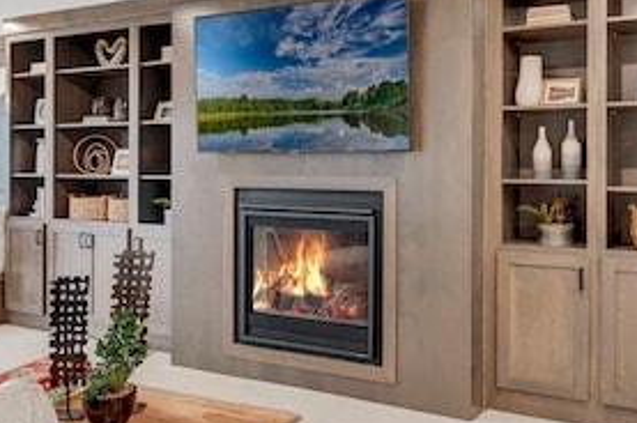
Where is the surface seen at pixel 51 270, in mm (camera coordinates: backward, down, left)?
(-5722, 425, 1985)

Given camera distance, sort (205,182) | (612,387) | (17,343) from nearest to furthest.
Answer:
1. (612,387)
2. (205,182)
3. (17,343)

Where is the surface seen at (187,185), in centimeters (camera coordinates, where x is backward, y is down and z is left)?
(-461, -18, 80)

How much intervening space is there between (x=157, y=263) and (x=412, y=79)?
2397 mm

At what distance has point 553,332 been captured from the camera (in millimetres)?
3479

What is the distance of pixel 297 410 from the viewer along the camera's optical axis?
12.5ft

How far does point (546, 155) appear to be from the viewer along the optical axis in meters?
3.56

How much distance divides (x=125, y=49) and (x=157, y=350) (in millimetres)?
2188

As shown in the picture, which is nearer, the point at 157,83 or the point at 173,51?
the point at 173,51

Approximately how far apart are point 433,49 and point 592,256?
1.30 metres

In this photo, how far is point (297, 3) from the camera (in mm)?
3980

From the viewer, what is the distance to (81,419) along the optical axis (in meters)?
2.48

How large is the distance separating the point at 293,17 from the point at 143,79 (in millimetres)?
1751

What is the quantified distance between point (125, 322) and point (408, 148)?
179 cm

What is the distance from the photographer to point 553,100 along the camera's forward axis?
3540mm

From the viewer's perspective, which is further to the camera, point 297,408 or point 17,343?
point 17,343

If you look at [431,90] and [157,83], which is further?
[157,83]

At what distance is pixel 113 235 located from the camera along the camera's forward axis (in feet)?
17.5

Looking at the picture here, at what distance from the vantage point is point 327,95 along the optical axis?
12.7 feet

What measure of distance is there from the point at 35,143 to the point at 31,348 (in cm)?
181

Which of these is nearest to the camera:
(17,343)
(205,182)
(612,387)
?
(612,387)

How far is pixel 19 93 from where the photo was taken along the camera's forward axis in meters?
6.05

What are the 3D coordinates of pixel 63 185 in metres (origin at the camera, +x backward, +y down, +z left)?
(-5.90, -0.23, 1.98)
